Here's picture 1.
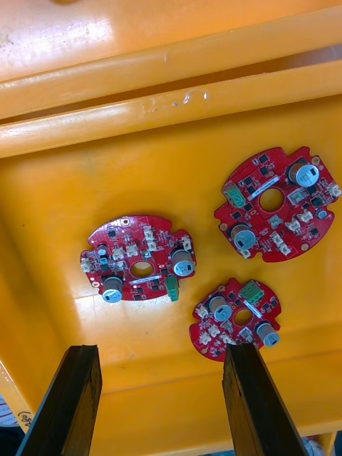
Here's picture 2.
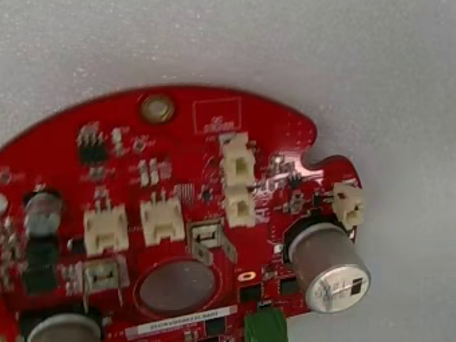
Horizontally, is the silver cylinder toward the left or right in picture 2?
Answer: Right.
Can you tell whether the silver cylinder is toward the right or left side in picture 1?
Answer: Right.
